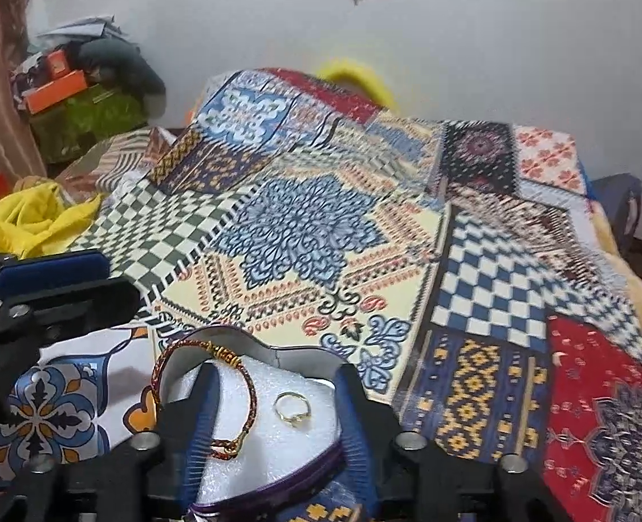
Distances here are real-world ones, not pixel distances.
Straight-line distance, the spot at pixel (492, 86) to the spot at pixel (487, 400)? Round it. 1.26 m
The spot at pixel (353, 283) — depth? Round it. 0.24 m
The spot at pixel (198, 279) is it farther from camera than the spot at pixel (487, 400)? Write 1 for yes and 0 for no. 1
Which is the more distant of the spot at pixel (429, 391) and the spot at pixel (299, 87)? the spot at pixel (299, 87)
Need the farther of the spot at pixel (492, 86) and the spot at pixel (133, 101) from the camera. the spot at pixel (133, 101)
